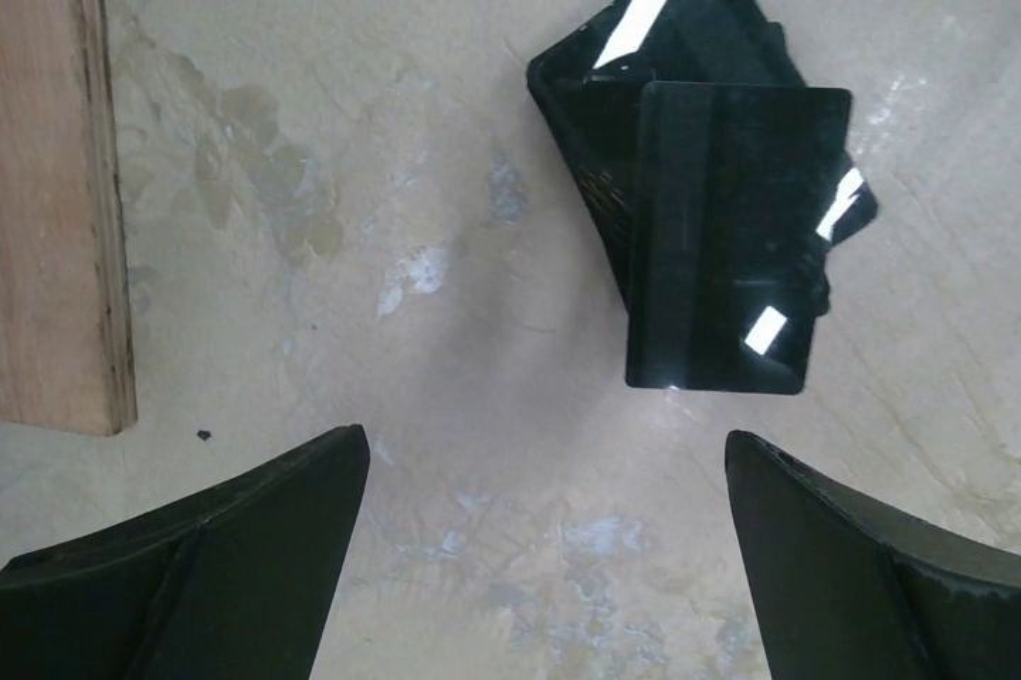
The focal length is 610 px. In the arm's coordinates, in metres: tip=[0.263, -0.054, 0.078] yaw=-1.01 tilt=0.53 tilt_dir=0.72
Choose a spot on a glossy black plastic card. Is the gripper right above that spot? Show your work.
Glossy black plastic card: at (740, 142)
Going straight down, the gripper lands at: (569, 352)
Offset right in the picture ≈ 0.047 m
Offset up in the picture ≈ 0.071 m
Picture right, in the arm's axes = (cos(yaw), sin(yaw)) = (cos(-1.01), sin(-1.01)) = (0.532, -0.847)
Picture up, in the arm's axes = (-sin(yaw), cos(yaw)) = (0.847, 0.532)
Move = offset right · picture right + offset up · picture up = 0.047 · (0.532, -0.847) + 0.071 · (0.847, 0.532) = (0.085, -0.002) m
Target = tip + move = (0.263, -0.054) + (0.085, -0.002) = (0.348, -0.056) m
Length of the move = √(0.085² + (-0.002)²) = 0.085 m
Lined up (within 0.02 m)? 0.085 ≥ 0.02, so no
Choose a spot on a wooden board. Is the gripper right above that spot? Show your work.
Wooden board: at (47, 296)
Going straight down, the gripper lands at: (569, 352)
Offset right in the picture ≈ -0.173 m
Offset up in the picture ≈ 0.019 m
Picture right, in the arm's axes = (cos(yaw), sin(yaw)) = (cos(-1.01), sin(-1.01)) = (0.532, -0.847)
Picture up, in the arm's axes = (-sin(yaw), cos(yaw)) = (0.847, 0.532)
Move = offset right · picture right + offset up · picture up = -0.173 · (0.532, -0.847) + 0.019 · (0.847, 0.532) = (-0.076, 0.157) m
Target = tip + move = (0.263, -0.054) + (-0.076, 0.157) = (0.187, 0.103) m
Length of the move = √((-0.076)² + 0.157²) = 0.174 m
Lined up (within 0.02 m)? 0.174 ≥ 0.02, so no
